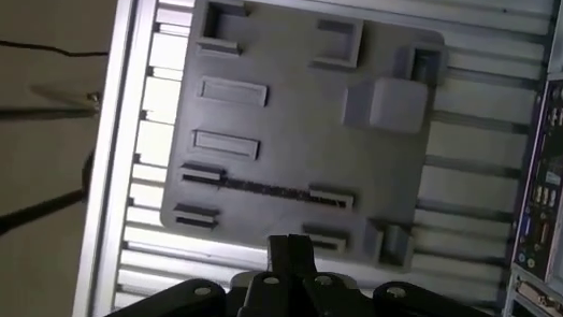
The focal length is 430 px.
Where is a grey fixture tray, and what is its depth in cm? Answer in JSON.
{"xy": [302, 125], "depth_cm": 36.5}
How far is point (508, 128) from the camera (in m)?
0.37
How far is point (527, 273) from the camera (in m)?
0.33
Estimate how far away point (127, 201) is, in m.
0.38
